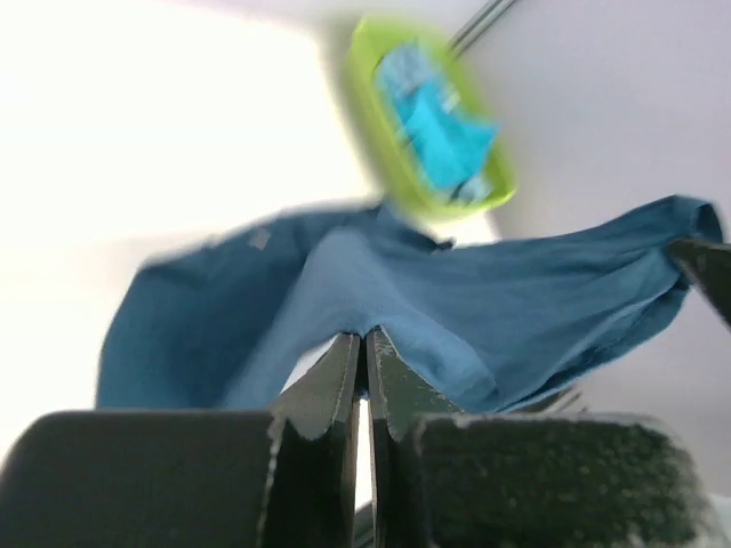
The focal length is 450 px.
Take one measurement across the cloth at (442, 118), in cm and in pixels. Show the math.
Physical size ≈ 32.2 cm
Edges: (405, 44), (483, 198)
Apparent size = √((483 - 405)² + (198 - 44)²) = 173 px
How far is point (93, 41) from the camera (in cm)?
50.6
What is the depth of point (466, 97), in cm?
86.3
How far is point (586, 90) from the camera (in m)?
0.76
